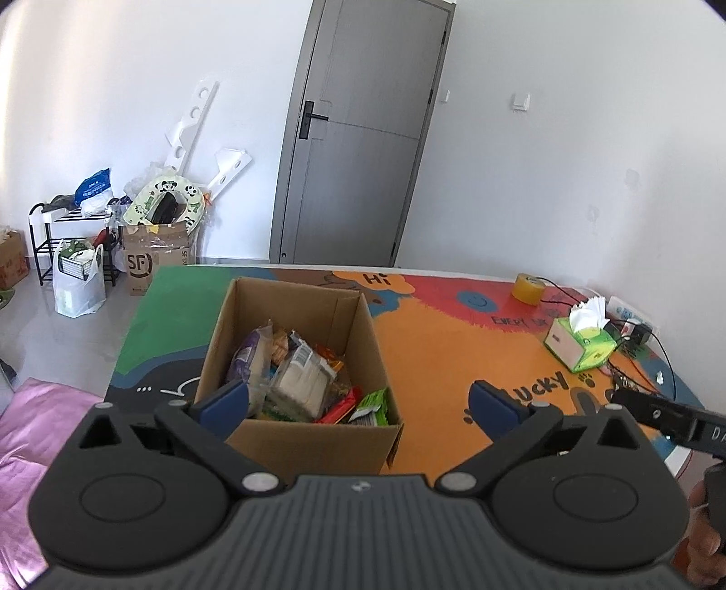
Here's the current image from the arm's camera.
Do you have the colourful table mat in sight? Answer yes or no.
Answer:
yes
